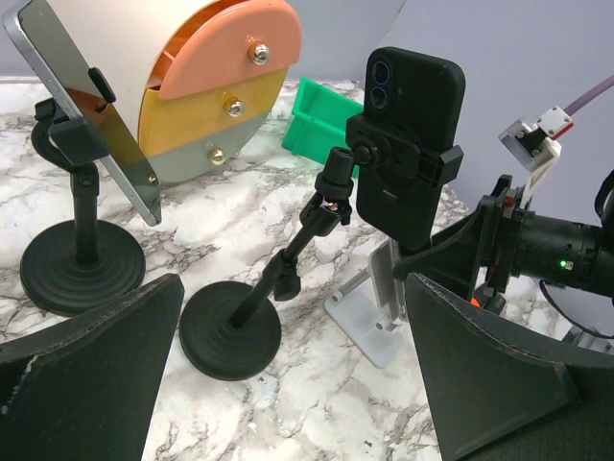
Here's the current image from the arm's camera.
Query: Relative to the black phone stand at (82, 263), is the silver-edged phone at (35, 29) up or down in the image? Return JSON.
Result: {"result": "up"}
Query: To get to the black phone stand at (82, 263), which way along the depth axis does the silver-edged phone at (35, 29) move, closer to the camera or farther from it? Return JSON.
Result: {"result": "farther"}
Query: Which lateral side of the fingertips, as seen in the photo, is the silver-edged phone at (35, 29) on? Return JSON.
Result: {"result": "left"}
